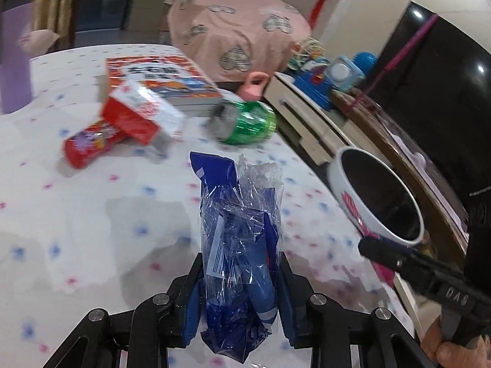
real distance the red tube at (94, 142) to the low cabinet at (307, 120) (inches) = 45.8
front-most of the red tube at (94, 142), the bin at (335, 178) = red tube
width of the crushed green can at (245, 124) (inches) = 3.7
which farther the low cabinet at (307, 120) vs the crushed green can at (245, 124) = low cabinet
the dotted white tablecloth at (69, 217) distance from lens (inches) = 5.8
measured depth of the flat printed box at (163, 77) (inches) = 11.4
